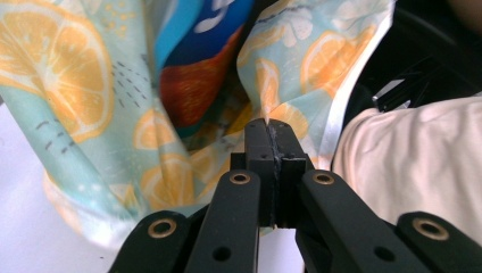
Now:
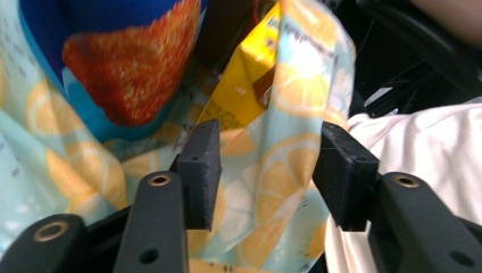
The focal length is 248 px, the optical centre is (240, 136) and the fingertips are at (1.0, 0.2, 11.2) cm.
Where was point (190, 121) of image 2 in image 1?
[224, 120]
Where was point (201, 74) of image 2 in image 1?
[231, 80]
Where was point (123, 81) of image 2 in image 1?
[186, 93]
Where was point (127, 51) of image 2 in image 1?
[196, 73]
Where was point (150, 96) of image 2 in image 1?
[201, 103]
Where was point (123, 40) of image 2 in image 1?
[196, 67]
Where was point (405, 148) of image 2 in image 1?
[410, 139]
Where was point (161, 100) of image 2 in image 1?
[207, 105]
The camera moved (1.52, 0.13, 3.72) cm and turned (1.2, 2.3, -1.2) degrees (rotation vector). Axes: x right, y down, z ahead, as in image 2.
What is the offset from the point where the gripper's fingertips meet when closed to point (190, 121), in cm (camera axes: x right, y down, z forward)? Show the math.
Same point in image 1: (224, 120)
Lens distortion: small
Without the rotation = (224, 120) rotated by (-1.2, -2.3, 1.2) degrees = (214, 125)
Parallax in x = 214 - 190 = 24 px
Pixels from centre = 214 - 240 = -26 px
Depth = (focal length * move right - pixels from centre * move ahead) / parallax = (248 * 1.52 - (-26) * 3.72) / 24 = (376.96 - (-96.72)) / 24 = 473.68 / 24 = 19.7 cm
Right of the camera = (x - centre x) * depth / focal length = (190 - 240) * 19.7 / 248 = -4.0 cm
Down from the camera = (y - centre y) * depth / focal length = (121 - 136) * 19.7 / 248 = -1.2 cm
From the fingertips = (right, down, depth) - fingertips = (-4.0, -1.2, 19.7) - (1.0, 0.2, 11.2) = (-5.0, -1.4, 8.5) cm
Would the fingertips close on that exact spot? no
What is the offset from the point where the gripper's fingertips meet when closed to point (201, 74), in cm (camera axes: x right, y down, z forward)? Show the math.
Same point in image 1: (231, 80)
Lens distortion: small
Without the rotation = (231, 80) rotated by (-1.2, -2.3, 1.2) degrees = (222, 85)
Parallax in x = 222 - 201 = 21 px
Pixels from centre = 222 - 240 = -18 px
Depth = (focal length * move right - pixels from centre * move ahead) / parallax = (248 * 1.52 - (-18) * 3.72) / 21 = (376.96 - (-66.96)) / 21 = 443.92 / 21 = 21.1 cm
Right of the camera = (x - centre x) * depth / focal length = (201 - 240) * 21.1 / 248 = -3.3 cm
Down from the camera = (y - centre y) * depth / focal length = (74 - 136) * 21.1 / 248 = -5.3 cm
From the fingertips = (right, down, depth) - fingertips = (-3.3, -5.3, 21.1) - (1.0, 0.2, 11.2) = (-4.3, -5.5, 9.9) cm
Would the fingertips close on that exact spot? no
